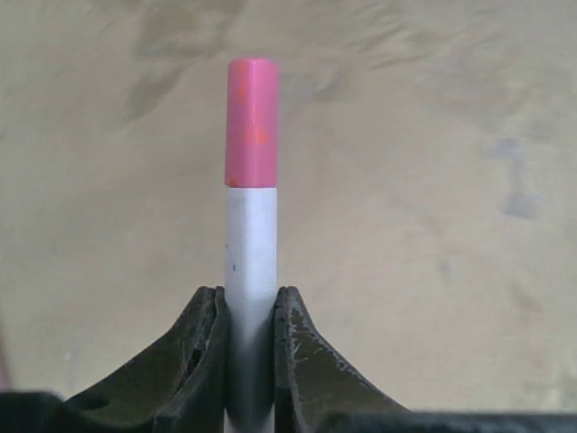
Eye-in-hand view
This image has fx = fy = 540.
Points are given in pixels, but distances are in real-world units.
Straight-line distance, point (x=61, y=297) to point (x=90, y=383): 3.6 centimeters.
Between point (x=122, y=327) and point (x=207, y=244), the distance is 5.1 centimeters.
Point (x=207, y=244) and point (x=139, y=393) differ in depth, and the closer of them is point (x=139, y=393).
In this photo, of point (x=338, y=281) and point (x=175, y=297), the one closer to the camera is point (x=175, y=297).
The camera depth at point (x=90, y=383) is 21.1 centimeters.
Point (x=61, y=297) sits 21.1 centimeters from the camera.
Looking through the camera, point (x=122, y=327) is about 22.0 centimeters away.
